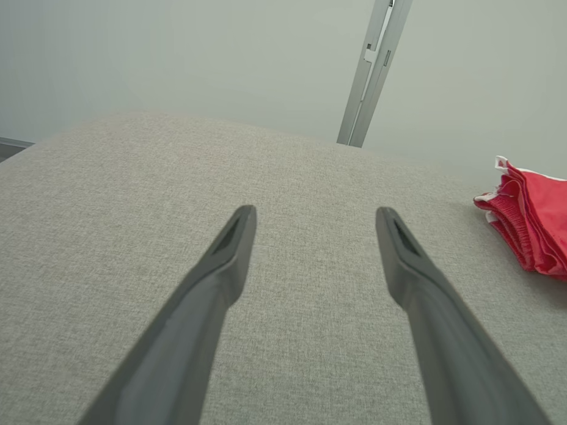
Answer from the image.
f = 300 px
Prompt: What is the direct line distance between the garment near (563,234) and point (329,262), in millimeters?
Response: 227 mm.

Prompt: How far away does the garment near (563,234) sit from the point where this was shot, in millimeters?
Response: 256 mm.

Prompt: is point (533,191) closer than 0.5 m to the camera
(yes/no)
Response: Yes.

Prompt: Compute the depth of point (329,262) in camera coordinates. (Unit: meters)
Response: 0.254 m.

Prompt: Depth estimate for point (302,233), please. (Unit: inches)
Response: 10.9 in.

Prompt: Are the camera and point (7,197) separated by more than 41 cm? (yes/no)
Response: No.

